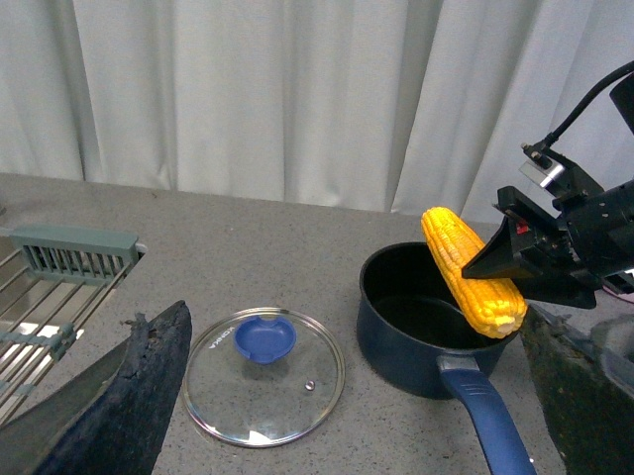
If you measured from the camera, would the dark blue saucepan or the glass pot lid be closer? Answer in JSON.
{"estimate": "glass pot lid"}

